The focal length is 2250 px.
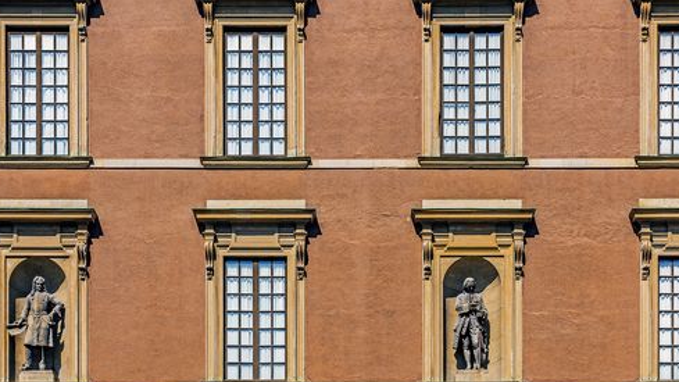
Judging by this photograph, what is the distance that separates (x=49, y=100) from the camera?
38.0 m

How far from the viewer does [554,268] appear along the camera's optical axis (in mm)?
37489

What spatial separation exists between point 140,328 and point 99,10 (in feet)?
17.8

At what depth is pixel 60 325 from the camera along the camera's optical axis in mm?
37612

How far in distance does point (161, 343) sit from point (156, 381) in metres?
0.63

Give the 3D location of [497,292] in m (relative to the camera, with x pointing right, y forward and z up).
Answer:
(2.66, 37.72, -1.70)

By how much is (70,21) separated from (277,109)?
378 cm

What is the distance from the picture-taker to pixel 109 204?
1484 inches

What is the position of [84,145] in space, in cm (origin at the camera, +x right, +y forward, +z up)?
(-428, 3774, 77)

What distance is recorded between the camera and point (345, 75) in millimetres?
37882

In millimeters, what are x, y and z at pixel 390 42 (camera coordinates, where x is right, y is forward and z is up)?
(868, 37968, 2510)

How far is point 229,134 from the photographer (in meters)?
37.9

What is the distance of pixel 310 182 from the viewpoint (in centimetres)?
3763

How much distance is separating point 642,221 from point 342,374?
5.59 meters

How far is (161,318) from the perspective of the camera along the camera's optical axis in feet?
123

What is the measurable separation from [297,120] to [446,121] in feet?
8.22

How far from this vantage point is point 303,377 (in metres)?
37.3

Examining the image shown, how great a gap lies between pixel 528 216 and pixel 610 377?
3000 mm
